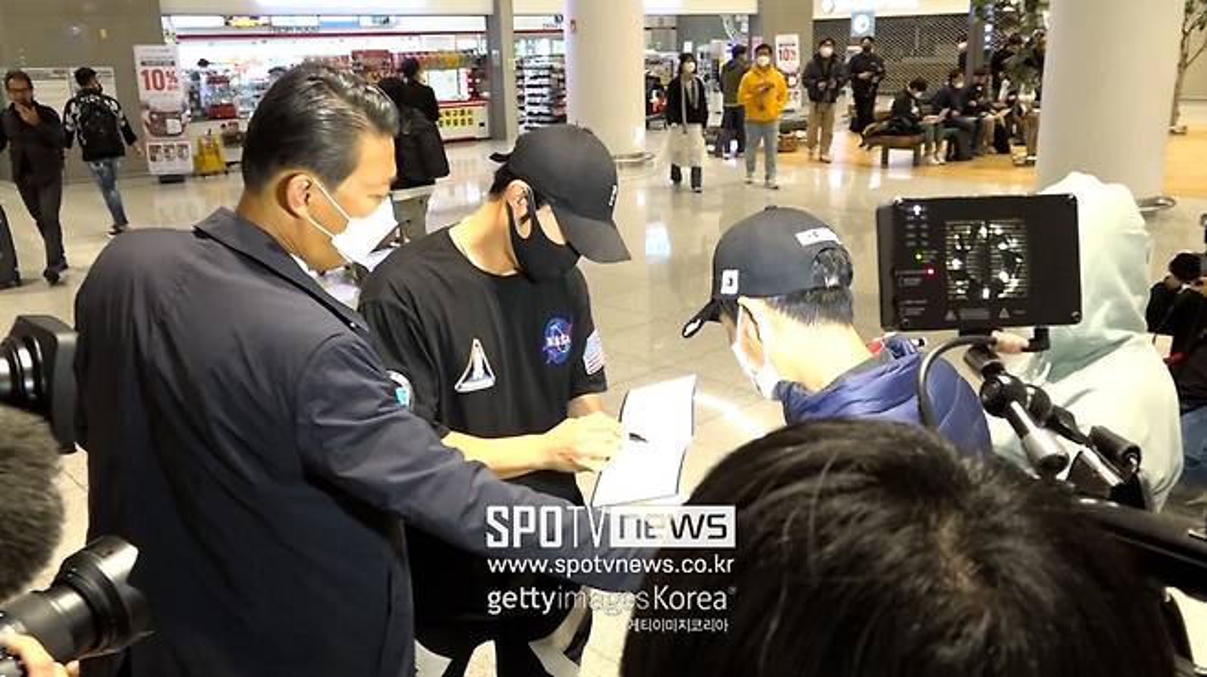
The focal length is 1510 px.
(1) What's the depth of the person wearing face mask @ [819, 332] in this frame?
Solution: 226cm
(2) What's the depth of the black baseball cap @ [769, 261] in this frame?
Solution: 228cm
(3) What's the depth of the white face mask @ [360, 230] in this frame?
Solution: 232cm
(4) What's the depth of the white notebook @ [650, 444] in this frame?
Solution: 231cm
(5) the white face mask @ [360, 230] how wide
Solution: 14cm
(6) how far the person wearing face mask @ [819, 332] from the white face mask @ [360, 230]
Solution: 72cm
